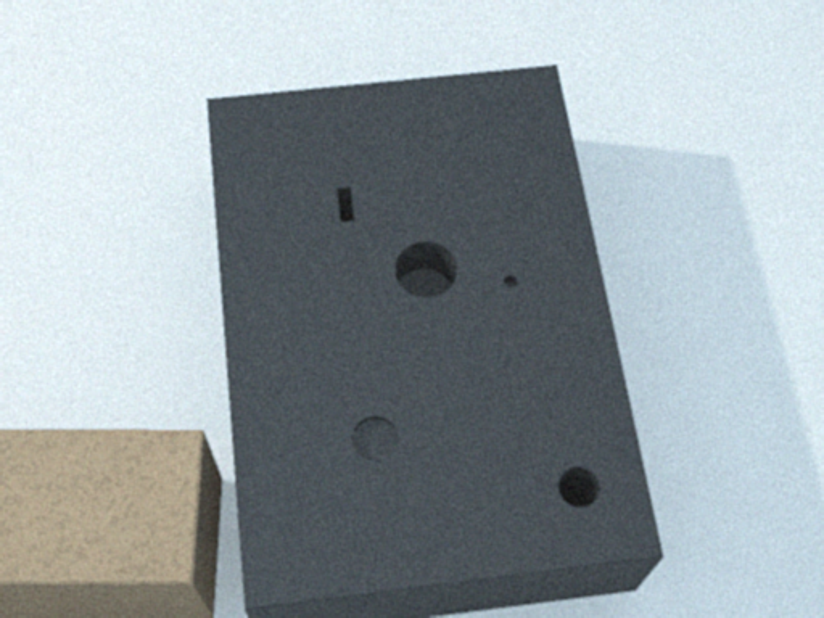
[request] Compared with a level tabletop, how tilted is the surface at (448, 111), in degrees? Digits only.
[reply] 0
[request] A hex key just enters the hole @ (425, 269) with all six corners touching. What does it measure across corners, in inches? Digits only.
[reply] 0.9
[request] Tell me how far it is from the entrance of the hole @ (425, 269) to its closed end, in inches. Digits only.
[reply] 0.8
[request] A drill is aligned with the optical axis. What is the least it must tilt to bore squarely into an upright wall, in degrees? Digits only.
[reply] 65
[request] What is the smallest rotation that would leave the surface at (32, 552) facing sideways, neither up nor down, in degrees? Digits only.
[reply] 90
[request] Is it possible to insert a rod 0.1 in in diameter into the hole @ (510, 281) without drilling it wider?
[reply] yes
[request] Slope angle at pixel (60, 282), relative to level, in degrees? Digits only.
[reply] 0
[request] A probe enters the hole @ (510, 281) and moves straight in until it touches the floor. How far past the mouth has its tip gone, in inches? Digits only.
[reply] 0.2
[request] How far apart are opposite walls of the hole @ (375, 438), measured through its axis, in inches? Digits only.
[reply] 0.6
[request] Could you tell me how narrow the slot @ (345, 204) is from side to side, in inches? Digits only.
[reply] 0.2
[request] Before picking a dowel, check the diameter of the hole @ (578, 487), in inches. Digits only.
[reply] 0.5
